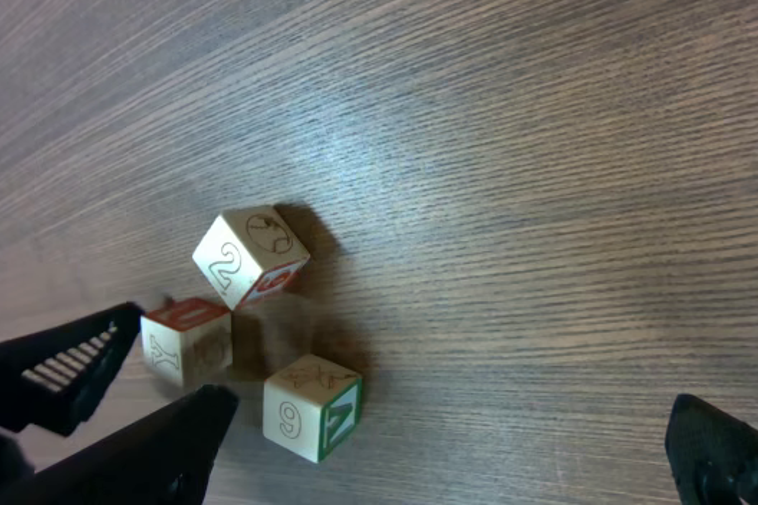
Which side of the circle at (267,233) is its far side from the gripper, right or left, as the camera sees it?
Left
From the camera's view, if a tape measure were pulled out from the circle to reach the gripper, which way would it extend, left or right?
Right
